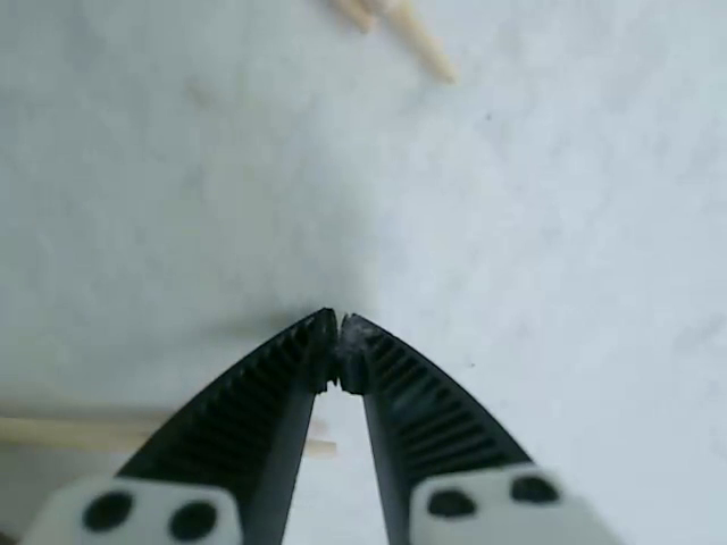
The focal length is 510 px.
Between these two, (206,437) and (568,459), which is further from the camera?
(568,459)

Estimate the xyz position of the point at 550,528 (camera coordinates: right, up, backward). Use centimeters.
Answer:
(2.5, -3.7, -7.3)

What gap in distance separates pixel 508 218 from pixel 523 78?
3.8cm

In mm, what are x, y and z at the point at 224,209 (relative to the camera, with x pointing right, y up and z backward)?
(-38, 16, -131)

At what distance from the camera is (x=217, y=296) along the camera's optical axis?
0.450 feet

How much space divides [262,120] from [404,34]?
4.2 centimetres

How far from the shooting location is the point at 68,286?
129mm

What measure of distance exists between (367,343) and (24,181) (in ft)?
0.294

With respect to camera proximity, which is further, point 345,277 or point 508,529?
point 345,277

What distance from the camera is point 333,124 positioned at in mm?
131

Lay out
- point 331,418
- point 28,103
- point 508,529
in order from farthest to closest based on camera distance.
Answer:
point 331,418 > point 28,103 > point 508,529

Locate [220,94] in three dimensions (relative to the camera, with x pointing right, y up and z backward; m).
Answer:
(-0.037, 0.043, -0.124)

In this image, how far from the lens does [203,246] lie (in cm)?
13.3

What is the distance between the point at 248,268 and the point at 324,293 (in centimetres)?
2.2

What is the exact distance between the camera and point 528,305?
0.156 metres

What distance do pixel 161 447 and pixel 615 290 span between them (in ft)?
0.441

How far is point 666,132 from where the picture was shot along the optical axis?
0.493 ft

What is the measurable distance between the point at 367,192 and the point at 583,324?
0.265 ft

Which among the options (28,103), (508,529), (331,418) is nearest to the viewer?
(508,529)

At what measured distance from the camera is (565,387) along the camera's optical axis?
0.166 metres

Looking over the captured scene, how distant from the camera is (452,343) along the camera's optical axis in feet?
0.506

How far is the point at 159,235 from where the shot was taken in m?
0.130
